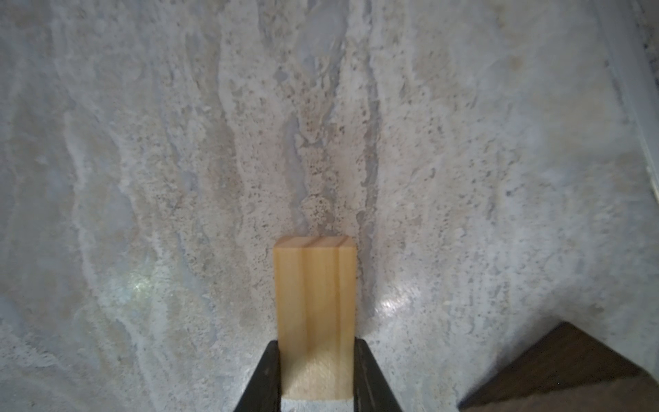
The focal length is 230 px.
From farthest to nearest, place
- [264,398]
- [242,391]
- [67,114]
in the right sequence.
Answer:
1. [242,391]
2. [67,114]
3. [264,398]

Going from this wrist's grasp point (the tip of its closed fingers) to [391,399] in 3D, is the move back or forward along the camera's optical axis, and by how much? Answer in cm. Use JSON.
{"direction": "back", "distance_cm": 3.2}

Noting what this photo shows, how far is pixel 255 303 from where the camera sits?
0.10 metres

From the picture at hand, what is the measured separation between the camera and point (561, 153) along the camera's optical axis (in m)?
0.09

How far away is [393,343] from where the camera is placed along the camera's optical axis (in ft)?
0.34

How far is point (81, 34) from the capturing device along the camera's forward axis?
83mm

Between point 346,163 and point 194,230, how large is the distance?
2.64 inches

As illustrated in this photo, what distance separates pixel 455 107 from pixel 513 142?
25mm

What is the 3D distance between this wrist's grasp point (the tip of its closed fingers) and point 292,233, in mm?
47

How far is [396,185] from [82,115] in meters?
0.12

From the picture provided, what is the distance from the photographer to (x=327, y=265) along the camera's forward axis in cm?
8.0

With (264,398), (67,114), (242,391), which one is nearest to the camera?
(264,398)

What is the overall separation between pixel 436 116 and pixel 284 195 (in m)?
0.06

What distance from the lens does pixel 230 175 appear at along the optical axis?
0.09 m

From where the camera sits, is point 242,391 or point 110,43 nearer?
point 110,43

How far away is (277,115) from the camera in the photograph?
8.6cm

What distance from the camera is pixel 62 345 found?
0.357ft

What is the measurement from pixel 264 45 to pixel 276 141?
0.03m

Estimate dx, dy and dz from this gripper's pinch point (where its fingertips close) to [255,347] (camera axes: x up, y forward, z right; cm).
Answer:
(-0.3, 1.2, -2.7)

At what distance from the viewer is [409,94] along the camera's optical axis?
0.08 metres

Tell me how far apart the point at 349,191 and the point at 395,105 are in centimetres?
3.3

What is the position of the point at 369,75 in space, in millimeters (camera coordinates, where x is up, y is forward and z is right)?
(49, 83, 19)

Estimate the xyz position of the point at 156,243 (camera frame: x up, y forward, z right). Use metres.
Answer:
(-0.008, 0.097, -0.068)

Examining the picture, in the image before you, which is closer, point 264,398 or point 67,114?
point 264,398

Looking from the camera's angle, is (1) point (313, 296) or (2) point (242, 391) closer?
(1) point (313, 296)

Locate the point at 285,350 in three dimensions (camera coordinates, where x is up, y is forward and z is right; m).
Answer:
(-0.044, 0.085, -0.012)

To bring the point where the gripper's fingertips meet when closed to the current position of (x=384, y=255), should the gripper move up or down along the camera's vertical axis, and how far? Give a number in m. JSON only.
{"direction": "up", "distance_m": 0.037}
